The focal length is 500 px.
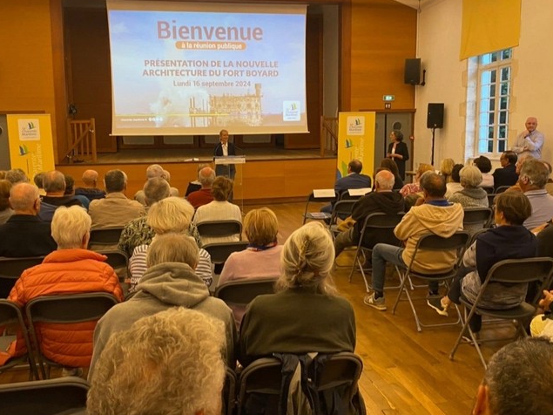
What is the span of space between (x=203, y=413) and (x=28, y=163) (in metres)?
9.24

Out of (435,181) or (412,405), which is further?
(435,181)

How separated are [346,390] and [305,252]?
0.59m

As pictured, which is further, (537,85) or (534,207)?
(537,85)

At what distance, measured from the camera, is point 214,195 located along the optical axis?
440 centimetres

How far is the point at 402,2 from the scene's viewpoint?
36.5 feet

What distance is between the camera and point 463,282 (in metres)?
3.51

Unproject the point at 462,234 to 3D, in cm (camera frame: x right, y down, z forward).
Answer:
(144, 21, 385)

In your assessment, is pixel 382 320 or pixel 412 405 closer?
pixel 412 405

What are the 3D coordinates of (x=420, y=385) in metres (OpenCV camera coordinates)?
(0.88, 1.09, 3.08)

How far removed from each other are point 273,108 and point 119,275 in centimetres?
767

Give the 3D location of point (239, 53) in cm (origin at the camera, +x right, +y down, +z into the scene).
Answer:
(-78, -322, 1030)

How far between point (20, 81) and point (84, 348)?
29.7 ft

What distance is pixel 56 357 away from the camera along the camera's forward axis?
2.48 meters

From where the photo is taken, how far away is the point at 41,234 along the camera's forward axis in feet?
10.4

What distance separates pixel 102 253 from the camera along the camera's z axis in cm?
319

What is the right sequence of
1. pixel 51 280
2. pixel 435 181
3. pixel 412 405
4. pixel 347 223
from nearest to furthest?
pixel 51 280 → pixel 412 405 → pixel 435 181 → pixel 347 223

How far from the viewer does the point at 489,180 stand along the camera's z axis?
750 centimetres

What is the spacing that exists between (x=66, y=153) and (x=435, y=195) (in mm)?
8512

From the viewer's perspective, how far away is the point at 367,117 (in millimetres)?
10069

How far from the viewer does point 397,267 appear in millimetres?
4475

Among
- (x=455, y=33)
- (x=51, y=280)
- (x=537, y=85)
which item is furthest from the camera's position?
(x=455, y=33)

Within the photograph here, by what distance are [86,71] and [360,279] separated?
11226 mm
